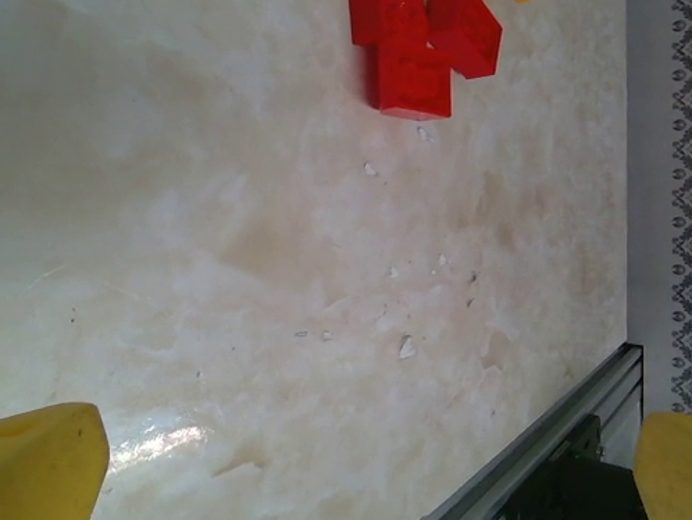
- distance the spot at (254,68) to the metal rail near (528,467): 36.5 centimeters.
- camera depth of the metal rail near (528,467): 42.4 centimeters.
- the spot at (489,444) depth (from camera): 37.4 centimeters.
